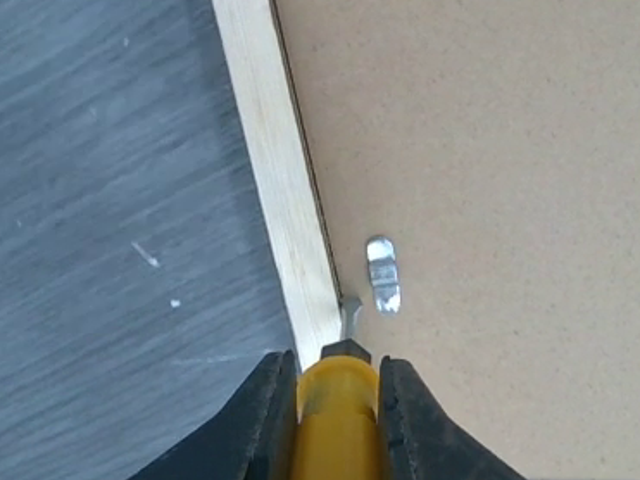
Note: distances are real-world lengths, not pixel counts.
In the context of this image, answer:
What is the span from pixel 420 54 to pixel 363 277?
0.065m

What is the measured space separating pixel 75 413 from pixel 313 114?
12.4 cm

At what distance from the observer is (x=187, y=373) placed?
9.37 inches

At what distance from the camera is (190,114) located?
0.225 meters

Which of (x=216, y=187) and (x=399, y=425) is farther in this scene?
(x=216, y=187)

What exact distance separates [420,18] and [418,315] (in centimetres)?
8.5

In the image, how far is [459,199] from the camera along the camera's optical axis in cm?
21.5

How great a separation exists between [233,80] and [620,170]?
0.110 m

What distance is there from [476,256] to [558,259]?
2.4cm

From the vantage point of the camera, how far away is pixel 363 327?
22.4 cm

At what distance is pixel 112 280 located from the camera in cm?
23.5

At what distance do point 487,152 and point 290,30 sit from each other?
65 mm

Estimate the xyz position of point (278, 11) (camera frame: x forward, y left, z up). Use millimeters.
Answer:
(210, 11, 63)

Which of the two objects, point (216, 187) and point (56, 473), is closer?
point (216, 187)

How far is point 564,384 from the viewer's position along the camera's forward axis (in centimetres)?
22.1

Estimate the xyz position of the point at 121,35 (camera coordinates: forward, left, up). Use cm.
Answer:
(22.2, 5.8, 5.9)

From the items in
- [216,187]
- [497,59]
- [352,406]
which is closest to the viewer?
[352,406]

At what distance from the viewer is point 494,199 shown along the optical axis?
21.4cm

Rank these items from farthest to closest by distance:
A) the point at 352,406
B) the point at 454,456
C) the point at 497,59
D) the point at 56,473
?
1. the point at 56,473
2. the point at 497,59
3. the point at 352,406
4. the point at 454,456

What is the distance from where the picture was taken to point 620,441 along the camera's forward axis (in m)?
0.223

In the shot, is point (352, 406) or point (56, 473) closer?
point (352, 406)

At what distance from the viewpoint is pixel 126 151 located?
0.228m

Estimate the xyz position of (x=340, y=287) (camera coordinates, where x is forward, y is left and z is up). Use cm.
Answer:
(22.2, -0.6, -1.4)
